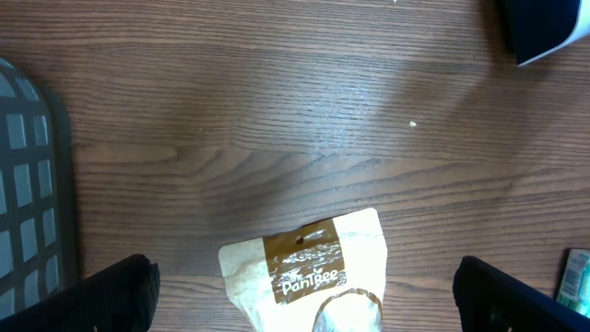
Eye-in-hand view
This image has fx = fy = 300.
Query: If the barcode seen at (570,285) were nudged toward the picture's centre line, which way would it travel, right or left?
[A] left [B] right
Result: A
Query: To protect a centred gripper from the barcode, on which side should a bumper pad go, left or right?
[A] right [B] left
Result: A
